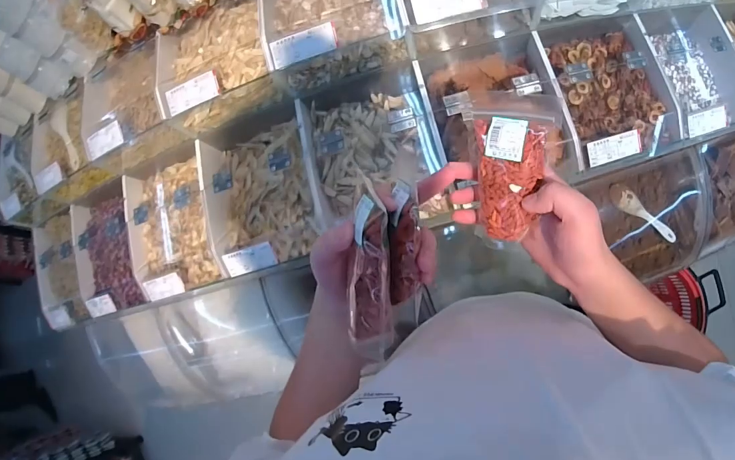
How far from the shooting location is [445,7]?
47.9cm

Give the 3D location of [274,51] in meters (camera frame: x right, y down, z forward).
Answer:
(-0.138, -0.236, 0.517)

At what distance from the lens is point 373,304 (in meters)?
0.327

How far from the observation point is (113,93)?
673 mm

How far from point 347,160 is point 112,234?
1.681ft

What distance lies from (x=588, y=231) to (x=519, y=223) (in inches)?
2.47

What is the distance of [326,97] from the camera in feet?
2.143

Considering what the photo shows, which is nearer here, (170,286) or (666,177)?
(170,286)

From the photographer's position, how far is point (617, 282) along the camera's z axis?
1.035 ft

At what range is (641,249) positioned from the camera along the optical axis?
30.99 inches

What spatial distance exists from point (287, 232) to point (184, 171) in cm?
24.7

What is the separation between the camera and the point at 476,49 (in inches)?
22.71

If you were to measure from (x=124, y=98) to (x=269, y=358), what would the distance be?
25.14 inches

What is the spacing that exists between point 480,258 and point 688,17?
694 millimetres

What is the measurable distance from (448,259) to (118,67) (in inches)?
33.07

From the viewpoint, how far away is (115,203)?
30.40 inches

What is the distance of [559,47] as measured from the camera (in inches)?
23.06

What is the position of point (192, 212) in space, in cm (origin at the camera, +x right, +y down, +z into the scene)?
(-32.5, -2.4, 70.5)

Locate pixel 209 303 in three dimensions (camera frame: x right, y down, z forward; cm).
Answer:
(-39.6, 18.3, 95.2)
